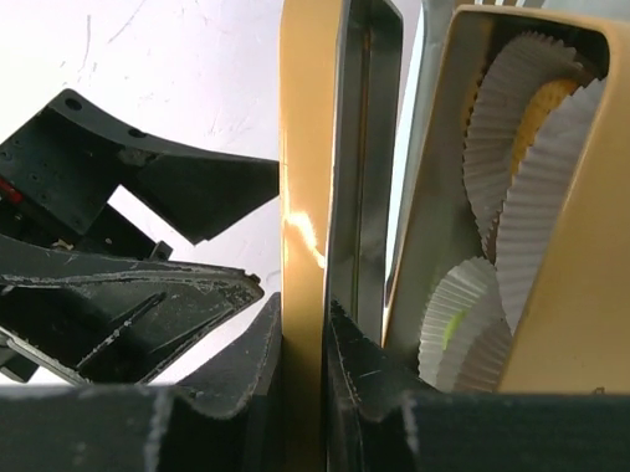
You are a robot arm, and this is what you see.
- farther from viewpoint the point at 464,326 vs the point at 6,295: The point at 464,326
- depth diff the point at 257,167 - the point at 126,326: 44 mm
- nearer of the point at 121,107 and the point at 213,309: The point at 213,309
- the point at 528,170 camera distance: 157 mm
